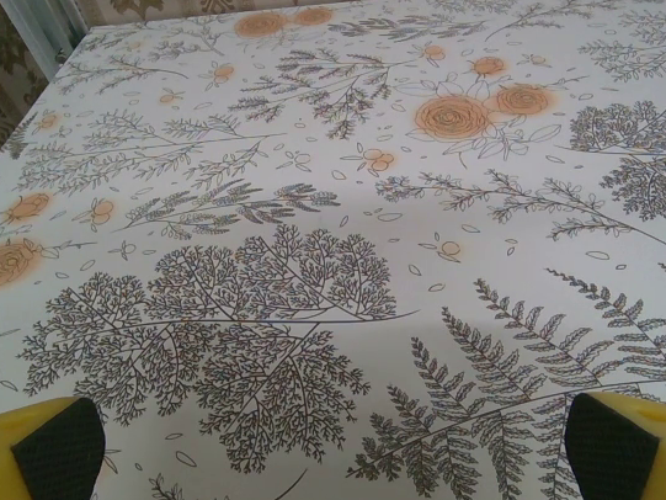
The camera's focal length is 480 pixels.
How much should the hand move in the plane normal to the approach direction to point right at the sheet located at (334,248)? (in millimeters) 3 right / 24 down
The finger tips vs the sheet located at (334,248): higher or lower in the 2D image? Lower.
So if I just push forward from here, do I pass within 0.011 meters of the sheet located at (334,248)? Nope.
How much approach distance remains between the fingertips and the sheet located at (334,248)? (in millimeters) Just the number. 122
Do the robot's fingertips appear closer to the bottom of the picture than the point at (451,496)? Nope.
